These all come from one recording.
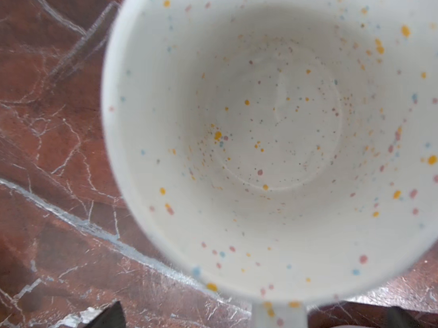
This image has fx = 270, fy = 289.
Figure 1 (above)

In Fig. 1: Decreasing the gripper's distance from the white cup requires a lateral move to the right.
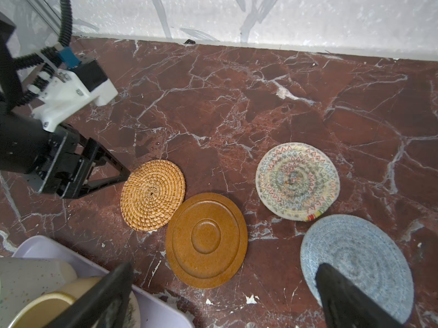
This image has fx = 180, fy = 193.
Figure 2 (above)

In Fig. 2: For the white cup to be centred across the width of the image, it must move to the right.
